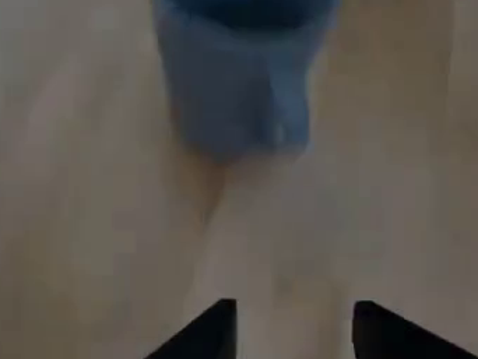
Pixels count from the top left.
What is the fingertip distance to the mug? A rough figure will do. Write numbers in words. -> fourteen centimetres
